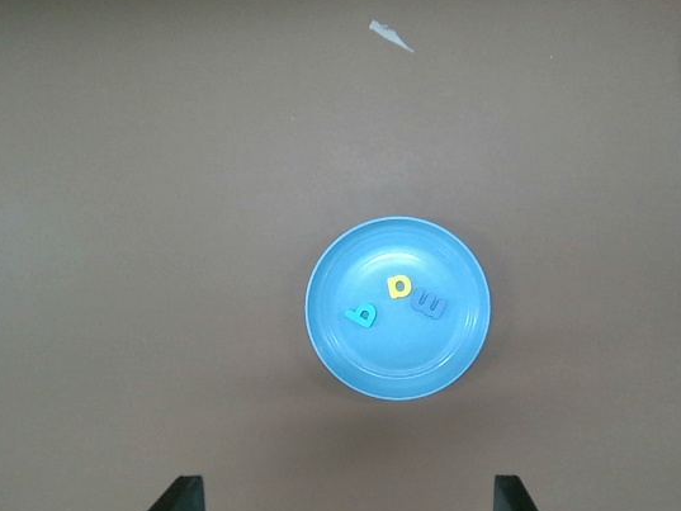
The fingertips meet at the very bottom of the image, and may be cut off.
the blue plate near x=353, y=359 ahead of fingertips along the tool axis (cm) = 37.9
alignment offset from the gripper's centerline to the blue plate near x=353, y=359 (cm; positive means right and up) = [-2.2, -3.6]
